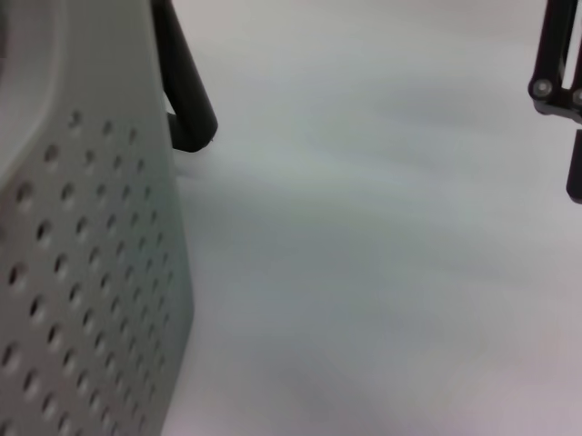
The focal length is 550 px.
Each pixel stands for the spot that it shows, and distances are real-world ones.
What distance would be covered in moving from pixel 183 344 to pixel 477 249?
0.142 metres

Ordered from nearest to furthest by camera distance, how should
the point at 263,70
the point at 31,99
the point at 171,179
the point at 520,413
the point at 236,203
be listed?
the point at 31,99
the point at 171,179
the point at 520,413
the point at 236,203
the point at 263,70

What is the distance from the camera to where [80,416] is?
0.424ft

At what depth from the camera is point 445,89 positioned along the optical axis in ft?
1.128

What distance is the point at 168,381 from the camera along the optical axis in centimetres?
19.9

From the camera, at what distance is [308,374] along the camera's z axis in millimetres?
219

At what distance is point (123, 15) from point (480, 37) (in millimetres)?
322

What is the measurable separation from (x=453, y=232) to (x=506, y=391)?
0.080 meters

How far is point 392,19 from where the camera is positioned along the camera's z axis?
399mm

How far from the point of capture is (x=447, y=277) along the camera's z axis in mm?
250

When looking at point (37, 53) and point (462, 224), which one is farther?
point (462, 224)

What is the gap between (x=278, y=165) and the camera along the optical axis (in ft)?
0.980

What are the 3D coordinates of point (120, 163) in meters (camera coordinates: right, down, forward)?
(-0.039, -0.014, 0.133)

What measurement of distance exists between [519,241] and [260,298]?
12.6 cm

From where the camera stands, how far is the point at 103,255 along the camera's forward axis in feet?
0.427

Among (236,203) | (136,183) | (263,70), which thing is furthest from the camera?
(263,70)

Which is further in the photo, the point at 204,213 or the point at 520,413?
the point at 204,213

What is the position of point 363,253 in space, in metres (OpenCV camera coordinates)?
(0.037, 0.015, 0.259)

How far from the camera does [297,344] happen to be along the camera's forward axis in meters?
0.228

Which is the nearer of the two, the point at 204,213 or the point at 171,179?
the point at 171,179

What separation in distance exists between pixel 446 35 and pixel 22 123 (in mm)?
356

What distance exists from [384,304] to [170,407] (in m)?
0.097

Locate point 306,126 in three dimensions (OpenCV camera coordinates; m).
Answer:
(0.013, -0.055, 0.320)
